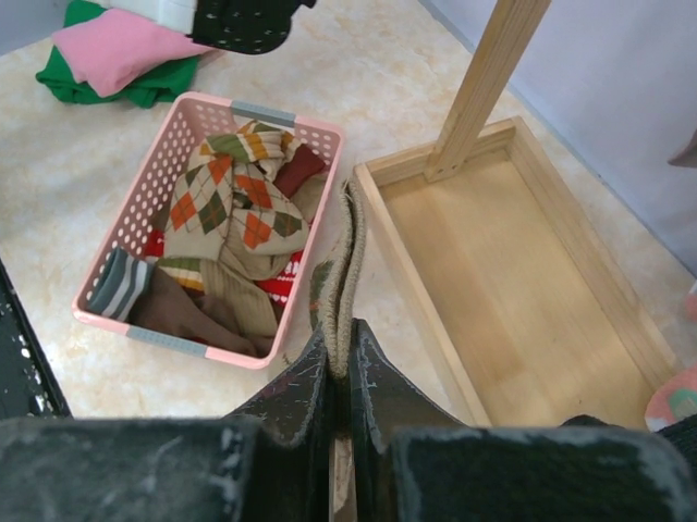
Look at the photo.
the spot at x=17, y=408 camera range ... 500mm
the spot at x=265, y=149 ↔ the spot at x=525, y=129 distance ... 334mm
the spot at x=525, y=129 camera distance ... 605mm
closer: the spot at x=492, y=183 or the spot at x=265, y=149 ... the spot at x=265, y=149
camera-to-spot at x=129, y=116 distance ... 653mm
the spot at x=363, y=271 distance to camera ... 576mm
the spot at x=129, y=116 distance from the spot at x=154, y=190 ... 176mm
camera depth of the spot at x=154, y=190 ... 548mm
